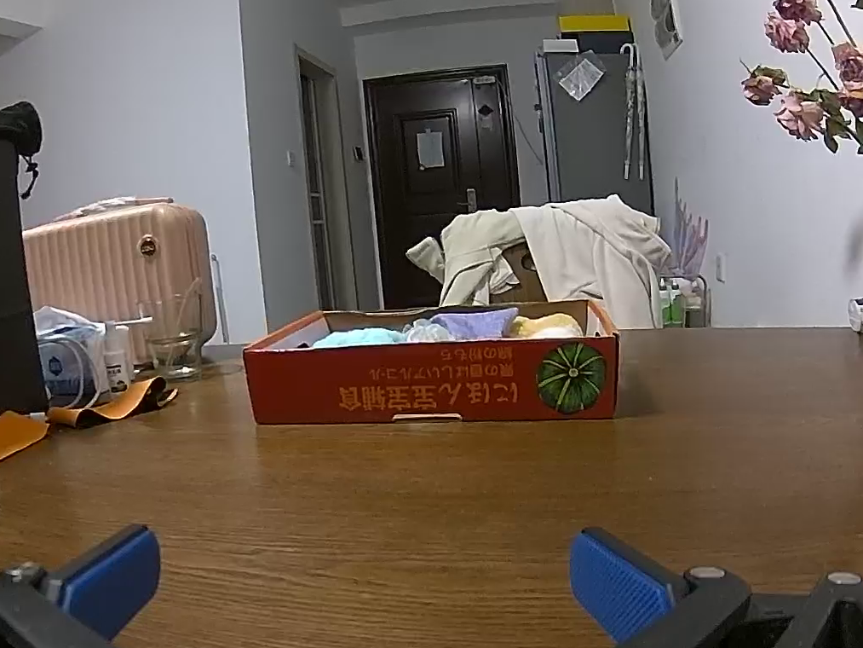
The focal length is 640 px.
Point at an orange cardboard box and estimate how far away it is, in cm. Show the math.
Pixel: (434, 384)
Opposite edges: (246, 373), (618, 358)
Size in the image = √((618 - 246)² + (373 - 358)²) = 372 px
Actual size ≈ 32.5 cm
Distance from the camera = focal length · actual size / size in the image = 640 · 32.5 / 372 = 55.9 cm
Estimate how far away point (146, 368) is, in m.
0.842
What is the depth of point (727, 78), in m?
1.518
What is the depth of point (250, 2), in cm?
289.0
